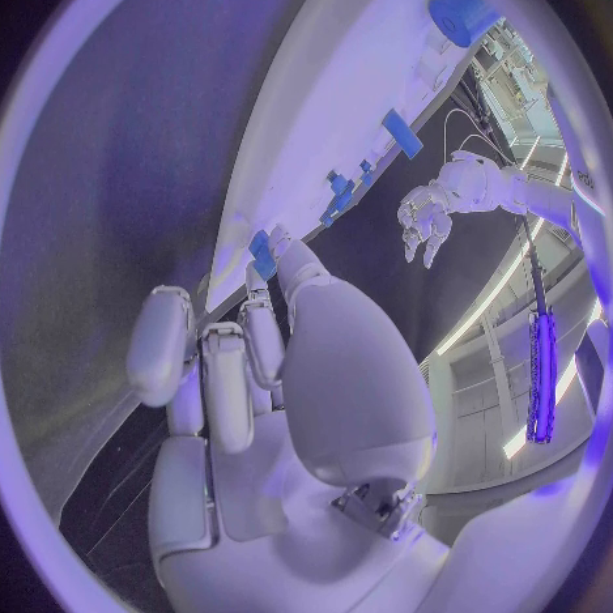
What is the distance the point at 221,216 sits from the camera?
9.0 centimetres

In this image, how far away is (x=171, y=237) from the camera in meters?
0.066

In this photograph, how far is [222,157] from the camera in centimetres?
5.9

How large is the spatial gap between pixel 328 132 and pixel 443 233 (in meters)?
0.305

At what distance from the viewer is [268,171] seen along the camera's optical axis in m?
0.068

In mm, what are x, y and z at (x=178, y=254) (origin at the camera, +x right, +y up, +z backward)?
(-69, 23, -78)

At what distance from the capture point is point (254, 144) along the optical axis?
0.197 ft

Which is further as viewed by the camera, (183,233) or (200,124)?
(183,233)

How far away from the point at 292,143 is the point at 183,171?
44mm

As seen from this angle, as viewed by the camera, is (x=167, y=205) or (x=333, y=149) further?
(x=333, y=149)

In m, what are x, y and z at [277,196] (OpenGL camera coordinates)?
(-0.017, 0.052, -0.095)

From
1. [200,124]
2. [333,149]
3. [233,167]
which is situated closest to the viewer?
[200,124]

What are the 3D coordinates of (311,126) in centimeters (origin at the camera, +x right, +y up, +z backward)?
(0.3, 6.2, -6.1)

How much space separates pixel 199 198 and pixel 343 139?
9.1cm

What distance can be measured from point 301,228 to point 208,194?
0.582 ft

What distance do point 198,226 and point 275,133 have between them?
5.4cm

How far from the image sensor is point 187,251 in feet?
0.275

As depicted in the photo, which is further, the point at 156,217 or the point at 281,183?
the point at 281,183

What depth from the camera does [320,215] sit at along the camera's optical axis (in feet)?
0.908

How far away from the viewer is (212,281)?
133mm

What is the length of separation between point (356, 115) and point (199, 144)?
85mm

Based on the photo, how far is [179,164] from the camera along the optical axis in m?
0.044

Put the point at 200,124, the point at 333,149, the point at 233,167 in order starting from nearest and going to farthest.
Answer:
the point at 200,124, the point at 233,167, the point at 333,149
